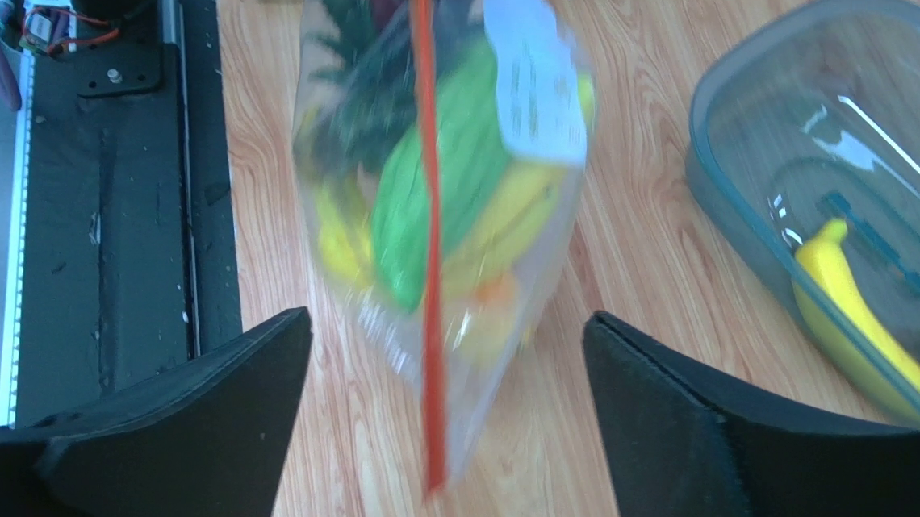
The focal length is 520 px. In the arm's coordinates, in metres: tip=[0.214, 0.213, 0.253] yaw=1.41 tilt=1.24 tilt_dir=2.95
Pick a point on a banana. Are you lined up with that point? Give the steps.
Banana: at (819, 254)
Going straight down, the gripper lands at: (420, 404)
Error right in the picture ≈ 0.293 m
Error up in the picture ≈ 0.103 m
Picture right, in the arm's axes = (cos(yaw), sin(yaw)) = (cos(1.41), sin(1.41)) = (0.160, 0.987)
Picture up, in the arm's axes = (-sin(yaw), cos(yaw)) = (-0.987, 0.160)
Move = error right · picture right + error up · picture up = 0.293 · (0.160, 0.987) + 0.103 · (-0.987, 0.160) = (-0.055, 0.306) m
Target = tip + move = (0.214, 0.213) + (-0.055, 0.306) = (0.159, 0.519) m
Distance to move = √((-0.055)² + 0.306²) = 0.311 m
Lined up (within 0.02 m)? 0.311 ≥ 0.02, so no
